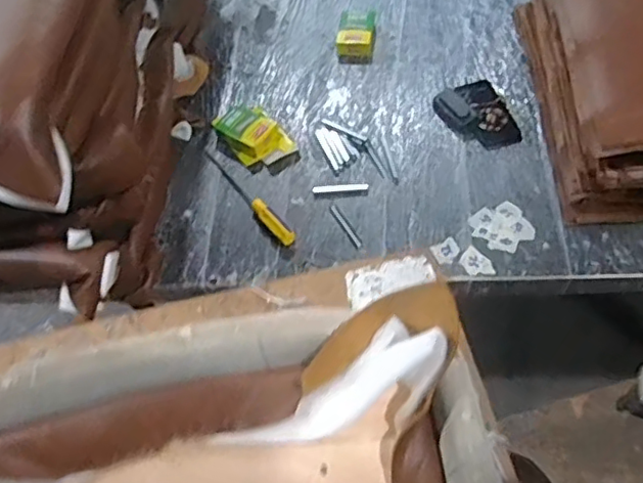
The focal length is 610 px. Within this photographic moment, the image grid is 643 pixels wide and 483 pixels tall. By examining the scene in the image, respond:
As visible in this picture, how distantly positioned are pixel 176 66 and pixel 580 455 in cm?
116.0

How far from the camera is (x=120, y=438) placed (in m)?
0.578

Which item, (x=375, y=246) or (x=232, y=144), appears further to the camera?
(x=232, y=144)

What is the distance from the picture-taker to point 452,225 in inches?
42.63

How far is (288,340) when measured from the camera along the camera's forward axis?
0.595 meters

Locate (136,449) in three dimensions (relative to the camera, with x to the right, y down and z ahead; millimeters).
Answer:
(-171, 193, 568)

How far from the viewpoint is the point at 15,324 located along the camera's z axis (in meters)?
1.964

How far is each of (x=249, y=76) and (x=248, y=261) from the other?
18.76 inches

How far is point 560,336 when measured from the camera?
1651mm

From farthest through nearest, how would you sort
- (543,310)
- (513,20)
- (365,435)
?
1. (543,310)
2. (513,20)
3. (365,435)

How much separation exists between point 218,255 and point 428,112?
1.669 ft

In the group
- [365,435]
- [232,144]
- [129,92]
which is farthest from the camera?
[232,144]

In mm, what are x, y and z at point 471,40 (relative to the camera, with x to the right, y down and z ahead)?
(332, -443, 1338)

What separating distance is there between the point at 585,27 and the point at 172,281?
0.837 m

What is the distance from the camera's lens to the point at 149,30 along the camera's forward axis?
110.4 centimetres

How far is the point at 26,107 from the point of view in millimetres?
705

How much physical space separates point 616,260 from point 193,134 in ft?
2.743

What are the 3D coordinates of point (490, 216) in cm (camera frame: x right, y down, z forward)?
(30.2, -4.5, 108.3)

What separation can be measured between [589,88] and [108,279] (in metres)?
0.824

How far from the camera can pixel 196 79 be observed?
1.225 meters

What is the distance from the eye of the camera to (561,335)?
1651 mm

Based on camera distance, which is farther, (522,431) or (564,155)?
(522,431)

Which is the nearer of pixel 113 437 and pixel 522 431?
pixel 113 437
